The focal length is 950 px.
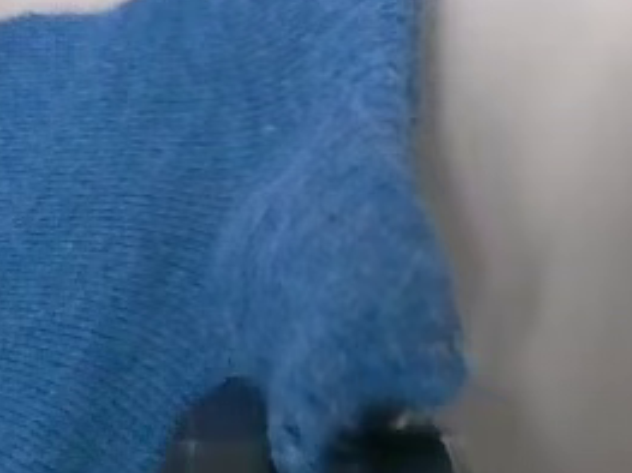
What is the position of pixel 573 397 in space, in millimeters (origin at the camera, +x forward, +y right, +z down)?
(90, 23, 15)

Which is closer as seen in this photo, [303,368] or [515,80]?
[303,368]

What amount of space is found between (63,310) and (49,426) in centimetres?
1.5

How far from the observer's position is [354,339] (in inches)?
3.27

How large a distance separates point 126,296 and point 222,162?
0.067 feet

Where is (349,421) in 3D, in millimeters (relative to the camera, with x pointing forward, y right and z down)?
(77, 3, 15)

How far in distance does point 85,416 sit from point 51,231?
29 millimetres

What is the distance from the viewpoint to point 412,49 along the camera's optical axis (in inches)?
4.48

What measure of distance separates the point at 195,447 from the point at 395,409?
0.057ft

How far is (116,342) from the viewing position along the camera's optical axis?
0.112m

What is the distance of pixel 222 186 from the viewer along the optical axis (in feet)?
0.381

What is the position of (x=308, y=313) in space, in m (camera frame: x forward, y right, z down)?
(0.088, -0.001, 0.007)

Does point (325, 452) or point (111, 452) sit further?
point (111, 452)

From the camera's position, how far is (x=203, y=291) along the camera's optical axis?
4.34 inches

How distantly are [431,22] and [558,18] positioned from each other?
0.049 ft

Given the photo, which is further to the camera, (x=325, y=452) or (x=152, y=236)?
(x=152, y=236)

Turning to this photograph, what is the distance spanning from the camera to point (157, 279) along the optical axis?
114mm

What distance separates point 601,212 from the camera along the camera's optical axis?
99mm

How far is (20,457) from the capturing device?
0.110 m

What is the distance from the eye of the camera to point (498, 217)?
0.335ft

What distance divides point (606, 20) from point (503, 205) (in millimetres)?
24
